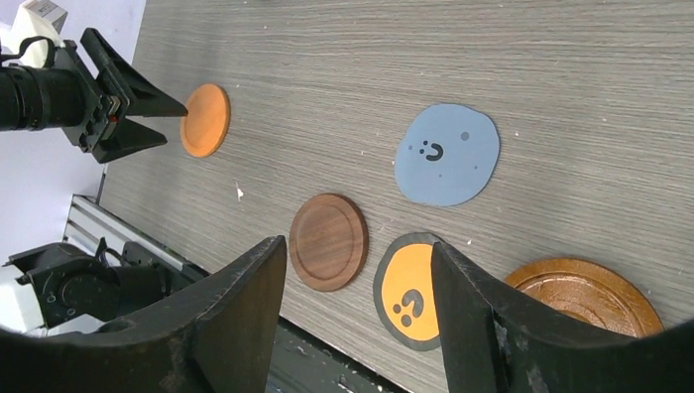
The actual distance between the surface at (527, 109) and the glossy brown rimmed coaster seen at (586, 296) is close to 13.3 cm.
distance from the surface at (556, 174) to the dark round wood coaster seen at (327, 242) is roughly 20.0 cm
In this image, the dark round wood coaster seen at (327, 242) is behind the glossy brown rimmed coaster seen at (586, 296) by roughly 13.3 cm.
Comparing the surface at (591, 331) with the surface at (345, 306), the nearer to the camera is the surface at (591, 331).
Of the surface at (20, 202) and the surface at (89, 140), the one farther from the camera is the surface at (20, 202).
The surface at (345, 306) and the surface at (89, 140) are 31.1 cm apart.
